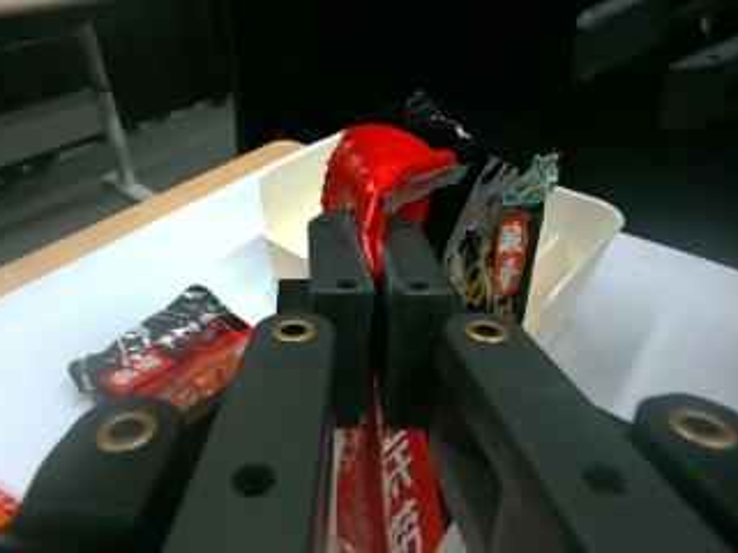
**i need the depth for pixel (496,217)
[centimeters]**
Around 14.8 cm.

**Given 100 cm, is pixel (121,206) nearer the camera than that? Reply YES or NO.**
NO.

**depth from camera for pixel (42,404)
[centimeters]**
Around 30.9 cm.

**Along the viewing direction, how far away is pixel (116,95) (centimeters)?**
Around 215.2 cm.

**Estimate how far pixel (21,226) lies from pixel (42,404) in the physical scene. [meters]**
Around 1.691 m.

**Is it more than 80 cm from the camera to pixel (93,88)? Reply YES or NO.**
YES.

